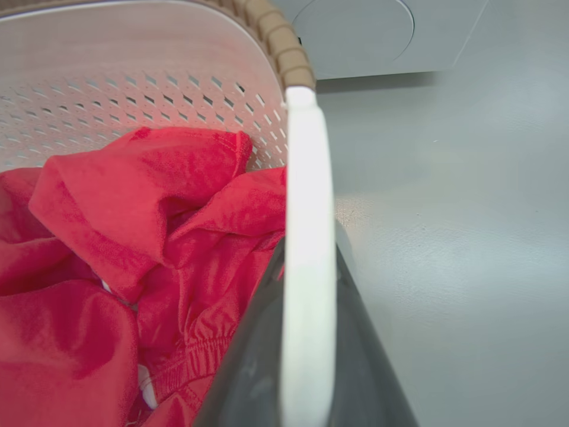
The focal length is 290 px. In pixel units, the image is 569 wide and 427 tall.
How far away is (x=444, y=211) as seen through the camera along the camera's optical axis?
199 mm

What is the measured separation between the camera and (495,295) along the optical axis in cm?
17.8

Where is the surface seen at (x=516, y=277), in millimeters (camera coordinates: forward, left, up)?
(178, -156, -42)

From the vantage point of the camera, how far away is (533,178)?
0.19 meters

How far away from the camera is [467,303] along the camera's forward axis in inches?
7.08

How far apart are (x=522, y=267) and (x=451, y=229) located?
52 millimetres

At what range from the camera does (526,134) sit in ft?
0.64

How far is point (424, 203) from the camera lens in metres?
0.20

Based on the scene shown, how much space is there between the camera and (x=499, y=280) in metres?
0.18

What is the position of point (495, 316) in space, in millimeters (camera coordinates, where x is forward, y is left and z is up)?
(174, -139, -68)

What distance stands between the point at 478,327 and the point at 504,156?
123mm

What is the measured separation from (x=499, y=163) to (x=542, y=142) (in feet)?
0.10

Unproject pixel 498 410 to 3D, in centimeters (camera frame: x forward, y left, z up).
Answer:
(15.7, -13.3, -12.2)

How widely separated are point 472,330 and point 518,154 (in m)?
0.13

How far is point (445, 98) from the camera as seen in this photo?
0.698 feet

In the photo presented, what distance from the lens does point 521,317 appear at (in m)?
0.17

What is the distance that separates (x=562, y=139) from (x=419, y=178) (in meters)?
0.10

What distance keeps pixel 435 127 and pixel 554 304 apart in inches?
5.72
